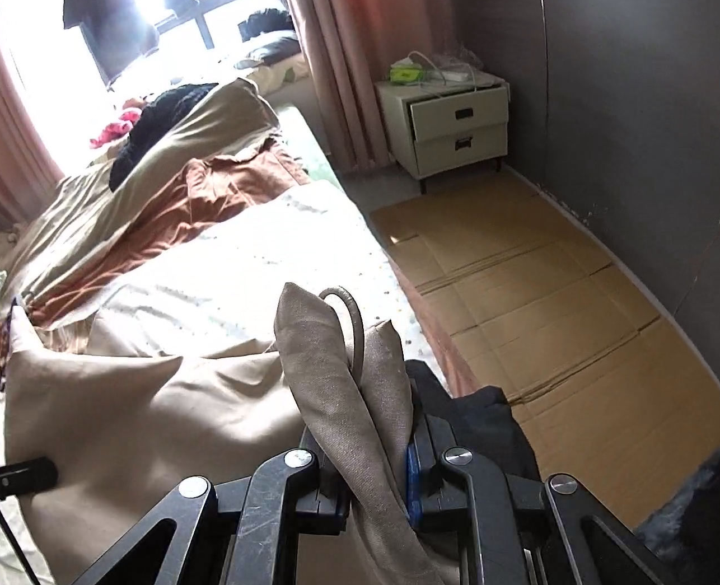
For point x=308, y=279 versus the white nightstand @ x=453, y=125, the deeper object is the white nightstand @ x=453, y=125.
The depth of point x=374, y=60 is 119 cm.
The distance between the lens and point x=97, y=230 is 85 cm.
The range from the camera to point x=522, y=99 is 105 cm.
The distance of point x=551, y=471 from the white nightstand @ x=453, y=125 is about 115 cm.
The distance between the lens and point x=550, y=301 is 89 cm.
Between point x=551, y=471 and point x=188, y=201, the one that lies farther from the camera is point x=188, y=201.
